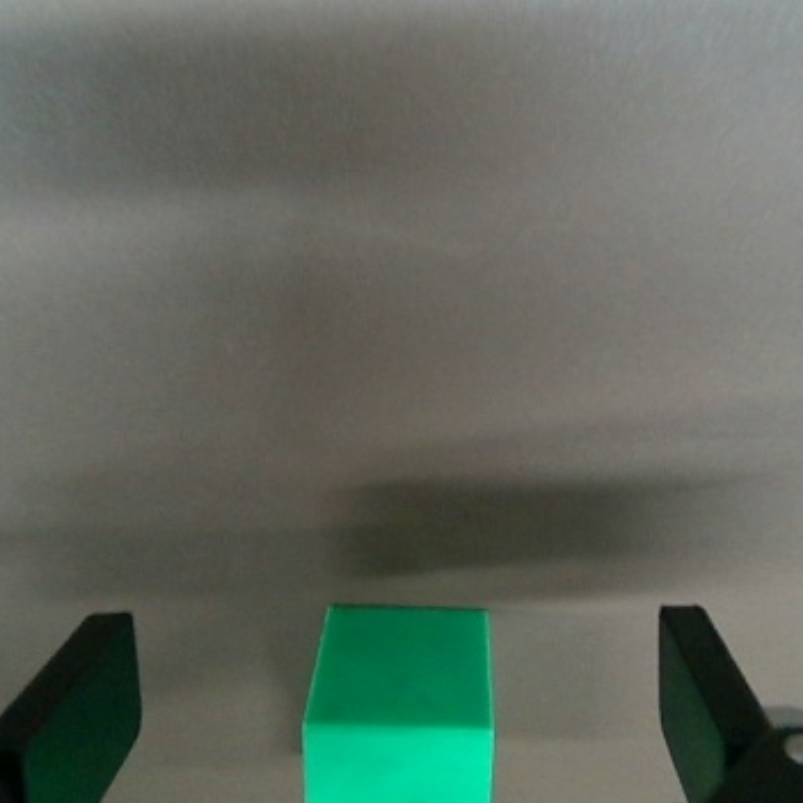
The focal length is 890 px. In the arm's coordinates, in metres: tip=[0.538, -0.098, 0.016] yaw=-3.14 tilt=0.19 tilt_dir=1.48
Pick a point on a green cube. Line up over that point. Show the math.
Green cube: pixel (399, 712)
Where the gripper would land: (407, 559)
Offset right in the picture ≈ 0.000 m
Offset up in the picture ≈ -0.013 m
Picture right, in the arm's axes = (cos(yaw), sin(yaw)) = (cos(-3.14), sin(-3.14)) = (-1.000, -0.002)
Picture up, in the arm's axes = (-sin(yaw), cos(yaw)) = (0.002, -1.000)
Move = offset right · picture right + offset up · picture up = 0.000 · (-1.000, -0.002) + (-0.013) · (0.002, -1.000) = (0.000, 0.013) m
Target = tip + move = (0.538, -0.098) + (0.000, 0.013) = (0.538, -0.085) m
Distance to move = √(0.000² + 0.013²) = 0.013 m
Already lined up (within 0.02 m)? 0.013 < 0.02, so yes
